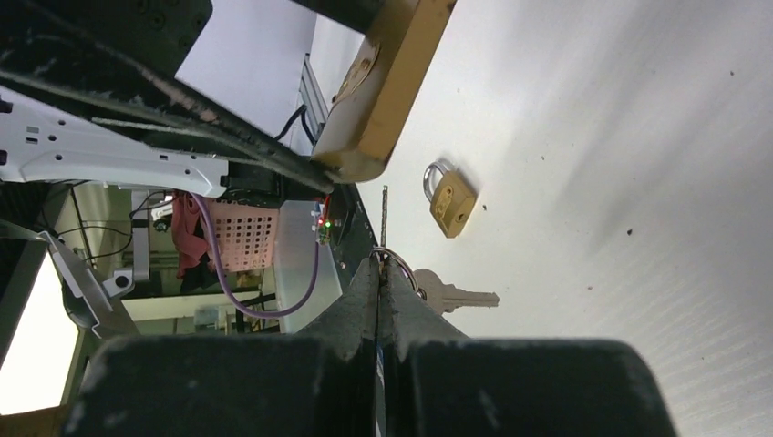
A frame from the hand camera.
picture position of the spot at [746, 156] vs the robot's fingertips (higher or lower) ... higher
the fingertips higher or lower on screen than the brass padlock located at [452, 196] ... lower
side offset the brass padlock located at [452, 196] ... right 48 mm
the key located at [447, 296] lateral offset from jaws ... right 25 mm
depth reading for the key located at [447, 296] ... 147 mm
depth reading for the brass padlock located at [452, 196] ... 268 mm
